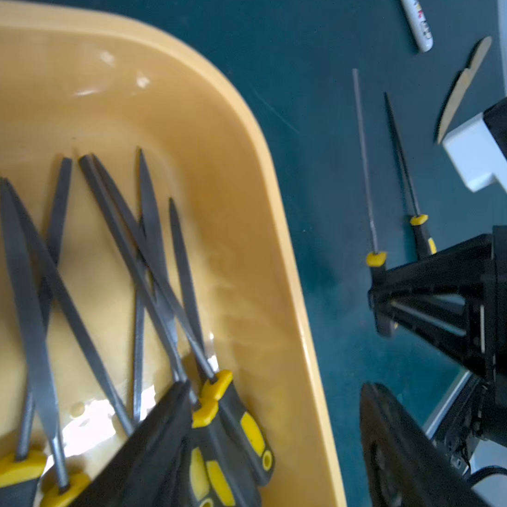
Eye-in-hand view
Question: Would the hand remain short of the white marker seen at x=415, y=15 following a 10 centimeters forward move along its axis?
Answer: yes

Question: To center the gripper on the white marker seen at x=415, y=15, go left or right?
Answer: right

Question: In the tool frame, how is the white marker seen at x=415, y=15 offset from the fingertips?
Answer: 12.6 centimeters right / 12.2 centimeters up / 28.2 centimeters forward

